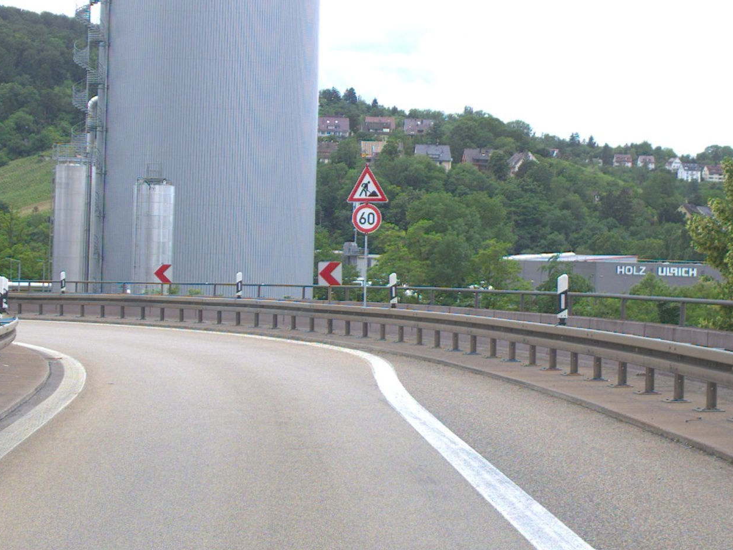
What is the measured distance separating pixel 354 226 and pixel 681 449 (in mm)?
24173

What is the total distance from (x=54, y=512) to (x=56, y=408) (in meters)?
9.28

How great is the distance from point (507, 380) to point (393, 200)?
14.2m

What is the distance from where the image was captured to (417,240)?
40.8 m

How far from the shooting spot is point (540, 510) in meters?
12.8

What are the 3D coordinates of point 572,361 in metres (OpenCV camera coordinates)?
(2.82, 1.18, 27.58)

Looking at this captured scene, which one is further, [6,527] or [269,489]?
[269,489]

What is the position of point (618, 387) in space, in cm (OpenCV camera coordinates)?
(301, 133, 2406)

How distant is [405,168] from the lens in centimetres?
4094

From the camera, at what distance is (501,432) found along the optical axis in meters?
18.6

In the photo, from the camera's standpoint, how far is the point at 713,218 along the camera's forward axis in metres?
33.2

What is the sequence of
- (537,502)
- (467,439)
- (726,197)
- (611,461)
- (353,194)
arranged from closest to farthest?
(537,502), (611,461), (467,439), (726,197), (353,194)

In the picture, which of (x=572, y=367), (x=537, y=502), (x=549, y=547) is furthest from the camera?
(x=572, y=367)

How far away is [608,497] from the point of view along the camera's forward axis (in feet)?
44.5

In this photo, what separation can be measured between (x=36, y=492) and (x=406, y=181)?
27.9 m

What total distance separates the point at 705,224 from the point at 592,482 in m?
19.5

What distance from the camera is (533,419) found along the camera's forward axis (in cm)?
2022

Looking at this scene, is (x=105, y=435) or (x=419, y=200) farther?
(x=419, y=200)

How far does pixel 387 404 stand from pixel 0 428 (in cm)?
580

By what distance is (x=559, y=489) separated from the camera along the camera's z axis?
14028 millimetres

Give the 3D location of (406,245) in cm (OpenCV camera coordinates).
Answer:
(81, -58, 4079)

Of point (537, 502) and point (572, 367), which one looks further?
point (572, 367)

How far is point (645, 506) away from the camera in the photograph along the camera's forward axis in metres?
13.1
